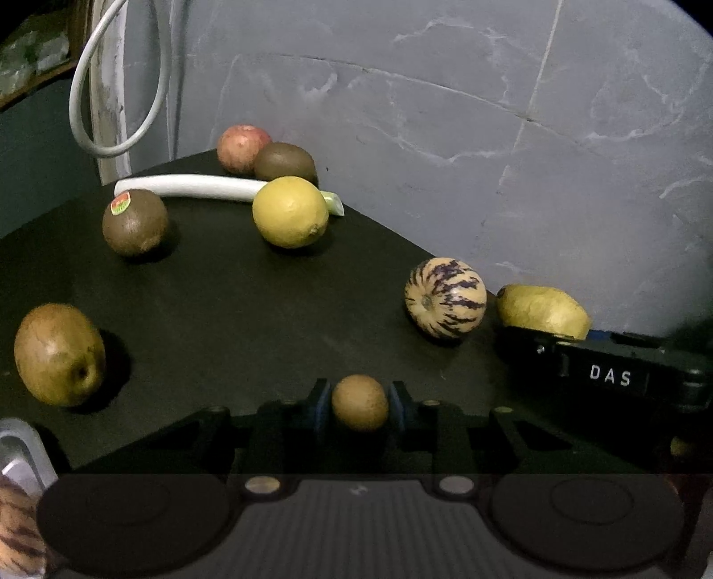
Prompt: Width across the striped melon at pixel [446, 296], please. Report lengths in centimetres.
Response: ~4.9 cm

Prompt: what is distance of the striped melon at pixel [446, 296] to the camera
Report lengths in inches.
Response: ~7.4 in

